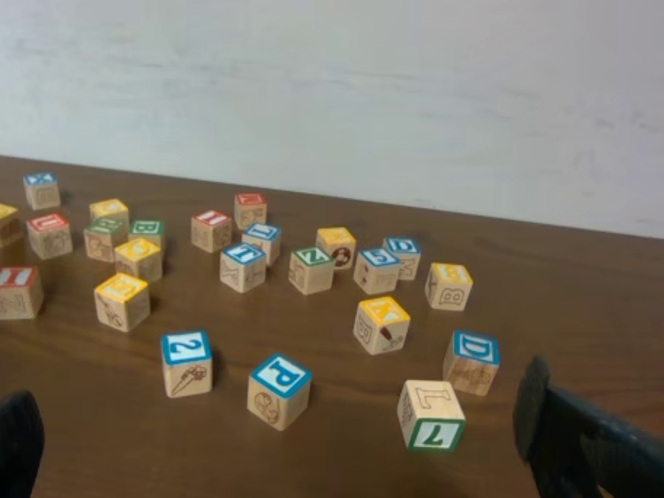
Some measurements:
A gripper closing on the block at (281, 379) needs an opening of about 1.6 inches.
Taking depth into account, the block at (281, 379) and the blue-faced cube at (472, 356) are 5.4 inches apart.
